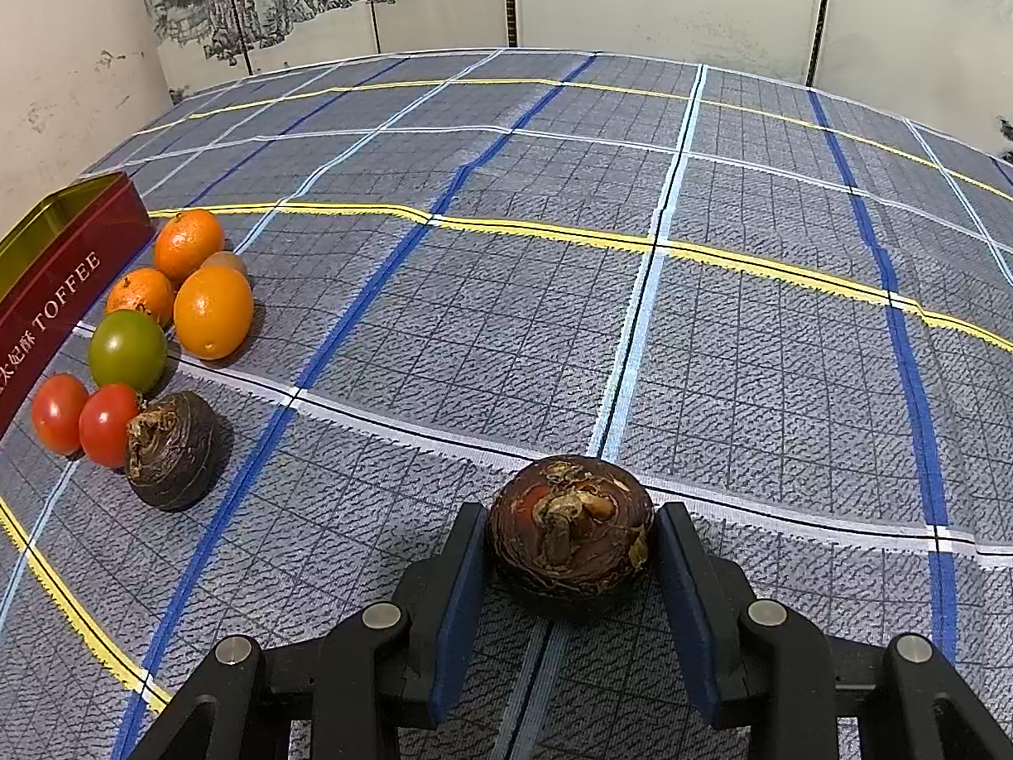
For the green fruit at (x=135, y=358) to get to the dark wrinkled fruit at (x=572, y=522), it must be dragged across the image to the right.
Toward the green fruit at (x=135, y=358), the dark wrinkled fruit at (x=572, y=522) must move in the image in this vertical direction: up.
